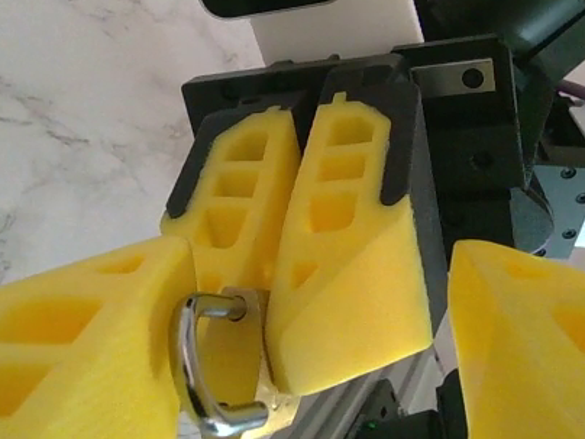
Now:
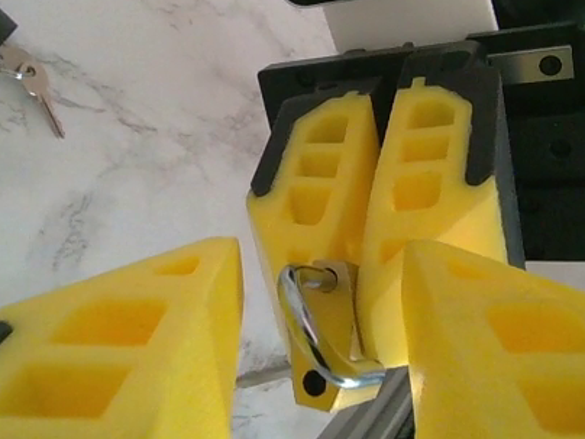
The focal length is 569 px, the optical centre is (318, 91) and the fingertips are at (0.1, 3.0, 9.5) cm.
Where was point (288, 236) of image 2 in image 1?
[201, 260]
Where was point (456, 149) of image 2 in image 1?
[373, 168]
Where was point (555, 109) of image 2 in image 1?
[477, 121]
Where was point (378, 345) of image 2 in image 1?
[289, 373]
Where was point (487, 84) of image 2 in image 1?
[406, 100]
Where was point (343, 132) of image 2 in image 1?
[263, 149]
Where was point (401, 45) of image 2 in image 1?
[327, 58]
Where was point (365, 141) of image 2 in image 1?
[284, 158]
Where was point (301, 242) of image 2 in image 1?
[214, 267]
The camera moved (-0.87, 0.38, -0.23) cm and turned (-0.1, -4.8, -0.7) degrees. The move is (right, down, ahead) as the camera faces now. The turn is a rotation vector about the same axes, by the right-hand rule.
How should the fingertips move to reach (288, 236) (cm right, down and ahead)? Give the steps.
Match in image 1: (201, 260)
Lens distortion: small
Without the rotation = (201, 260) rotated by (0.1, 4.8, 0.7) degrees = (248, 255)
Shift in x = 248 - 288 = -40 px
Pixels from centre = 248 - 318 = -70 px
Depth = (focal length * move right - pixels from centre * move ahead) / shift = (569 * (-0.87) - (-70) * (-0.23)) / (-40) = (-495.03 - 16.1) / (-40) = -511.13 / (-40) = 12.8 cm
Right of the camera = (x - centre x) * depth / focal length = (288 - 318) * 12.8 / 569 = -0.7 cm
Down from the camera = (y - centre y) * depth / focal length = (236 - 91) * 12.8 / 569 = 3.3 cm
Offset = (right, down, depth) - fingertips = (-0.7, 3.3, 12.8) - (0.1, 3.0, 9.5) = (-0.8, 0.3, 3.3) cm
Between the fingers? no
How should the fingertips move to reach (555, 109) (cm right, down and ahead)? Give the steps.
Match in image 1: (477, 121)
Lens distortion: small
Without the rotation = (477, 121) rotated by (0.1, 4.8, 0.7) degrees = (529, 123)
Shift in x = 529 - 555 = -26 px
Pixels from centre = 529 - 318 = 211 px
Depth = (focal length * move right - pixels from centre * move ahead) / shift = (569 * (-0.87) - 211 * (-0.23)) / (-26) = (-495.03 - (-48.53)) / (-26) = -446.5 / (-26) = 17.2 cm
Right of the camera = (x - centre x) * depth / focal length = (555 - 318) * 17.2 / 569 = 7.2 cm
Down from the camera = (y - centre y) * depth / focal length = (109 - 91) * 17.2 / 569 = 0.5 cm
Offset = (right, down, depth) - fingertips = (7.2, 0.5, 17.2) - (0.1, 3.0, 9.5) = (7.1, -2.5, 7.7) cm
Between the fingers? no
